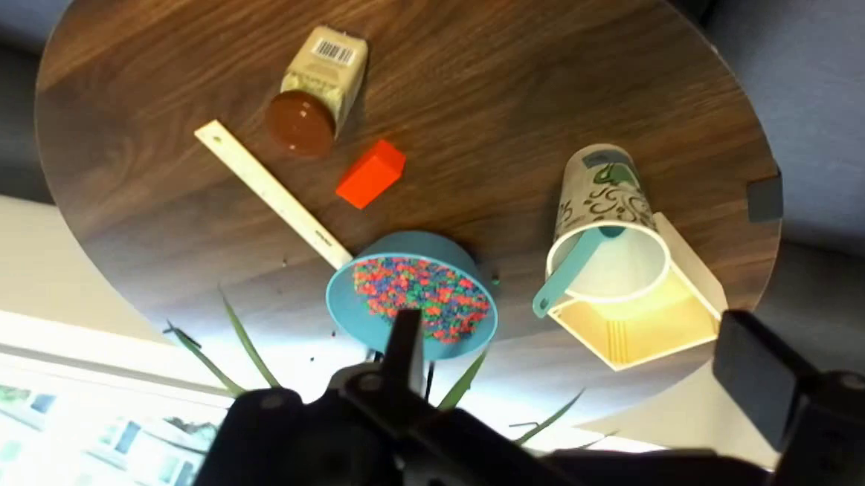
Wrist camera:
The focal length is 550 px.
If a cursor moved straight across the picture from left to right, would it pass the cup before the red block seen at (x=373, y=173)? no
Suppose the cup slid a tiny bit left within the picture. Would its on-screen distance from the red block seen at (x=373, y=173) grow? no
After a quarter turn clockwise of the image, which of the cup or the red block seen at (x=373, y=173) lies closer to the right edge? the red block
